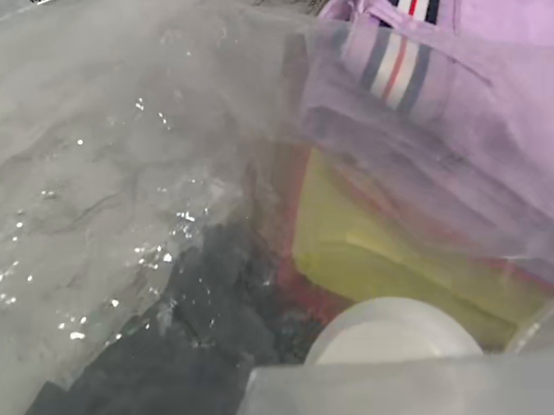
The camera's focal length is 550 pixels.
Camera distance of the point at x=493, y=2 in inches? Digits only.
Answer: 9.4
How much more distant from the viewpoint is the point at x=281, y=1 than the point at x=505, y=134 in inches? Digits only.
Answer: 10.6
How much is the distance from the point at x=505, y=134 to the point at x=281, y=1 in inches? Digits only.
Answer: 12.3
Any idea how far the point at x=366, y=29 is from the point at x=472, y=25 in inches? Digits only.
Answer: 2.1
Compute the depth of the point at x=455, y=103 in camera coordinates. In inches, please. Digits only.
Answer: 7.7
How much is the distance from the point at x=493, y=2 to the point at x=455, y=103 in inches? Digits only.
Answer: 2.8
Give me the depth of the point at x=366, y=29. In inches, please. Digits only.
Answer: 8.0
